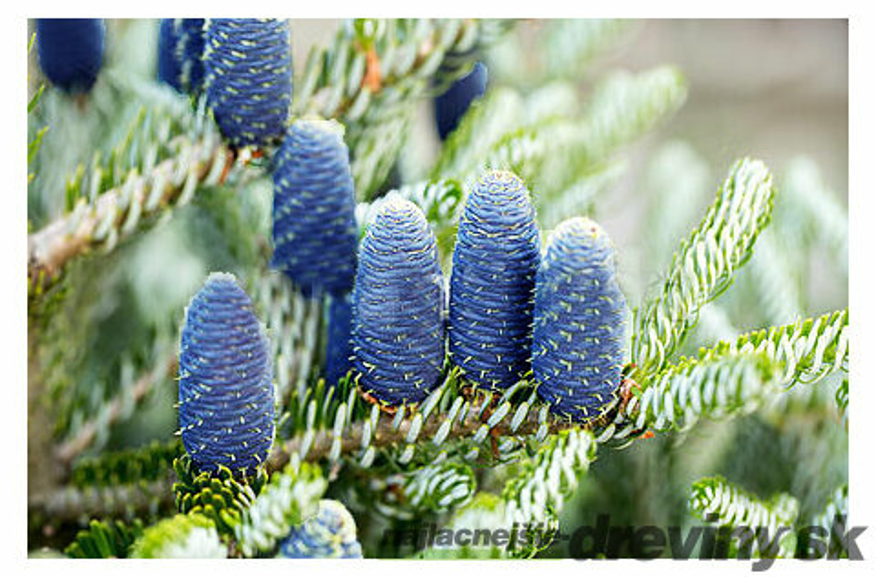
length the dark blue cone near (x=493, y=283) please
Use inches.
I'd guess 2.2 in.
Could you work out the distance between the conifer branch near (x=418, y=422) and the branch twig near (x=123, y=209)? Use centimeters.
That's roughly 11.1 cm.
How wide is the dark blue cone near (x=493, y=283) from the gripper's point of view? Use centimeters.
Maybe 2.2 cm.
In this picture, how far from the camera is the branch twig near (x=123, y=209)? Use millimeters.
Around 390 mm.
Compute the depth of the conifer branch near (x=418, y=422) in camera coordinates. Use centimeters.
I'd say 36.2 cm.
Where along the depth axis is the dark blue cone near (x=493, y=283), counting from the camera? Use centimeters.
Close to 34.7 cm.
